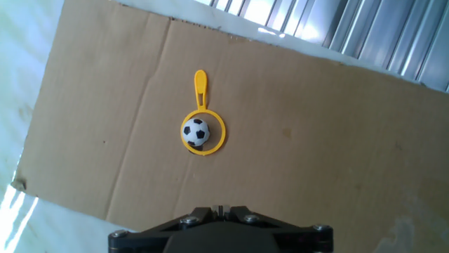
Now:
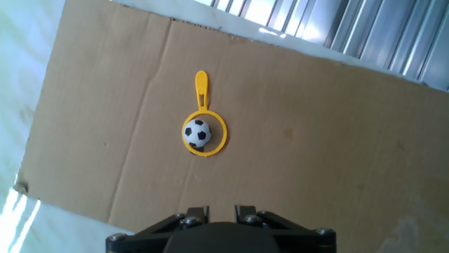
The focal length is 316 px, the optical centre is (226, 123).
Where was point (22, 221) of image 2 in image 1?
[19, 216]
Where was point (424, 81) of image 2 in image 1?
[422, 82]
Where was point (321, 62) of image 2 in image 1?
[320, 61]
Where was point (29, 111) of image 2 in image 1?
[28, 109]
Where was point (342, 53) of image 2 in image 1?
[340, 53]
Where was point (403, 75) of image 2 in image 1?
[401, 75]
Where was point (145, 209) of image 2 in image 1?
[143, 207]
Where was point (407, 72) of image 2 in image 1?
[406, 72]
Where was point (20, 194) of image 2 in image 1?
[18, 190]
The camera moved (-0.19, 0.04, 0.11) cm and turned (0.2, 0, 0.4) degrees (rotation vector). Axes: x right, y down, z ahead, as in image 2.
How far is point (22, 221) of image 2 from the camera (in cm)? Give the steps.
Match in image 1: (19, 216)
Lens distortion: small
Corrected for the turn = (19, 216) rotated by (-0.2, 0, -0.4) degrees = (19, 219)
Disparity in x = 19 - 22 = -3 px, too small to triangulate
Depth by eye ≈ 44.4 cm
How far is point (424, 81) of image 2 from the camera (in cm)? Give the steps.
Match in image 1: (422, 82)
Lens distortion: small
Corrected for the turn = (422, 82) rotated by (-0.2, 0, -0.4) degrees = (422, 82)
Disparity in x = 422 - 424 = -2 px, too small to triangulate
Depth by eye ≈ 40.3 cm
